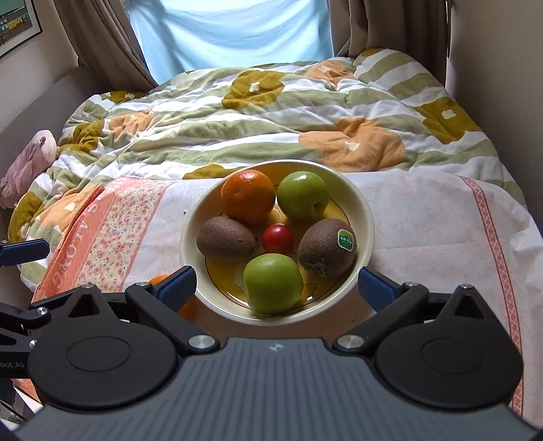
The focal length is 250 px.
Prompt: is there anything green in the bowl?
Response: yes, there is

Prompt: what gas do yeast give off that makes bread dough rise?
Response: carbon dioxide

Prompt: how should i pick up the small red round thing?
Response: gently, with a light grip

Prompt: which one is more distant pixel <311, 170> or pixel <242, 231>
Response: Pixel <311, 170>.

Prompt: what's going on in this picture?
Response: a robot gripper is reaching toward a bowl of fruit on a cloth-covered surface, with a patterned blanket and a window behind it.

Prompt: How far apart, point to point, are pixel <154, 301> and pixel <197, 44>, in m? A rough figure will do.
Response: 1.61 m.

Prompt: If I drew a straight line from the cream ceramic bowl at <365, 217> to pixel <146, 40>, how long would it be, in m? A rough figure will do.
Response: 1.71 m.

